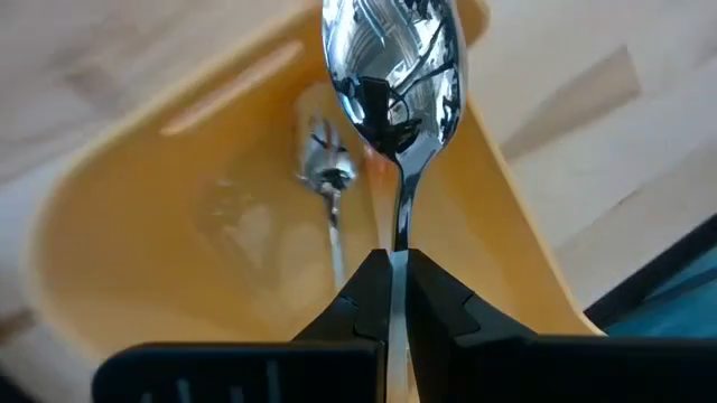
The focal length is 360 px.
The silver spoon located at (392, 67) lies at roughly 0.085 m from the camera.
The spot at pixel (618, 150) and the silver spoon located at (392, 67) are 0.204 m apart.
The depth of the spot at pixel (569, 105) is 0.206 m.
